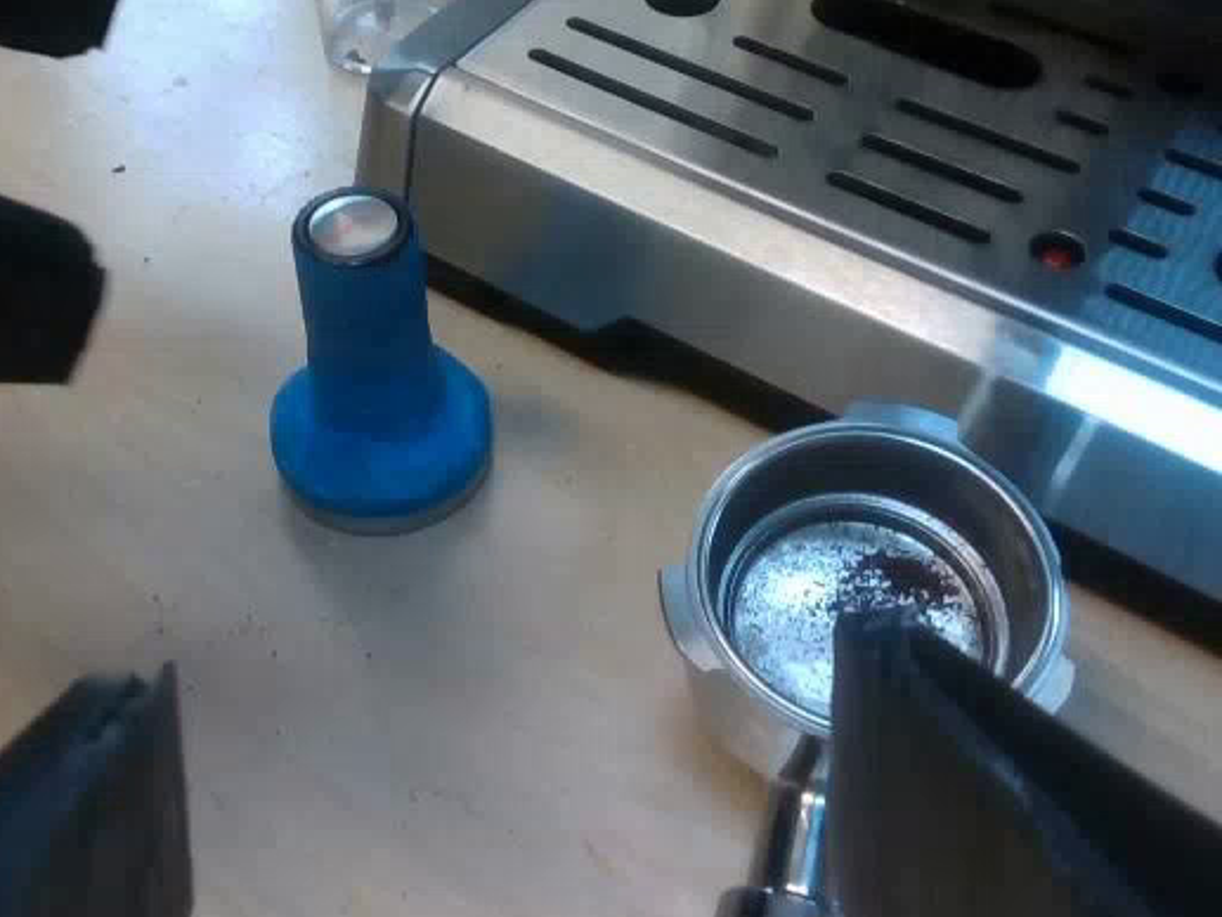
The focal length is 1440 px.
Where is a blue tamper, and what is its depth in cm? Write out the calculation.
Position in the image: (384, 419)
Endpoints: (380, 192), (380, 530)
Size in the image = 530 - 192 = 338 px
Real size ≈ 7.6 cm
Distance = focal length × real size / size in the image = 1440 × 7.6 / 338 = 32.4 cm
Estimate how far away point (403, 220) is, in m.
0.286
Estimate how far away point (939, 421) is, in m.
0.248
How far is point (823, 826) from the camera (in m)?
0.238
